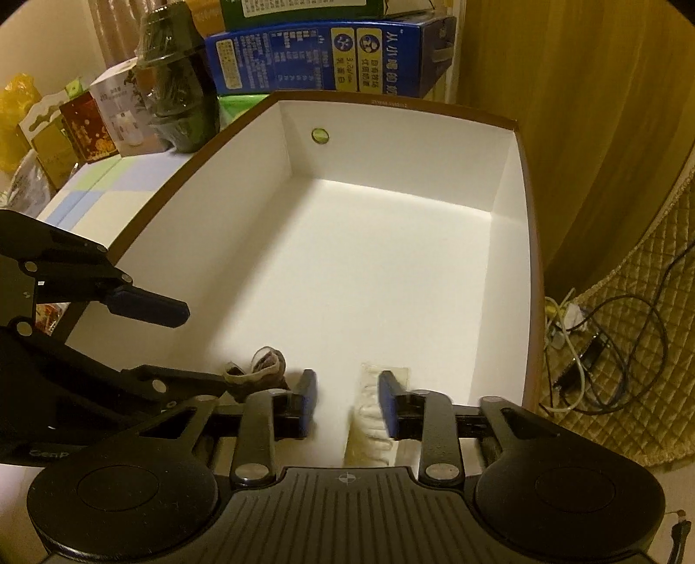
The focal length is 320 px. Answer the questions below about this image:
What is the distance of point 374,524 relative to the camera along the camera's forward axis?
0.04m

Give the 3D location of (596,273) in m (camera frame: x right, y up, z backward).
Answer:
(0.622, 0.069, -0.630)

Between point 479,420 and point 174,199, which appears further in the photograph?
point 174,199

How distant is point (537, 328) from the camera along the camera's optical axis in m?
0.13

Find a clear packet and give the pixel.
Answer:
[373,416]

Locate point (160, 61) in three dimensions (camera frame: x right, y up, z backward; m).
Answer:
(-0.249, 0.322, -0.293)

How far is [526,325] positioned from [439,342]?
11.3cm

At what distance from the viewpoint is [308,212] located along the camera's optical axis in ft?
1.10

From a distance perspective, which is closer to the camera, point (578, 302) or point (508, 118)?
point (508, 118)

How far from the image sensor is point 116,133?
44.0 cm

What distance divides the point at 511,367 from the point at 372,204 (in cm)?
24.4

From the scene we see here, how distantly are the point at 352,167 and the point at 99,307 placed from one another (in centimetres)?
28.4

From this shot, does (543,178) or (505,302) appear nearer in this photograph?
(505,302)

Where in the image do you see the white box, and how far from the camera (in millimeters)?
[527,208], 174 millimeters

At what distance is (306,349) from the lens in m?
0.25

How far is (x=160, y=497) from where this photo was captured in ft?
0.14

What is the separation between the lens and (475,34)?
1.101 feet

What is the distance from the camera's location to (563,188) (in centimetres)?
50.2

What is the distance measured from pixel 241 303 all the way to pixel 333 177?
0.18 metres
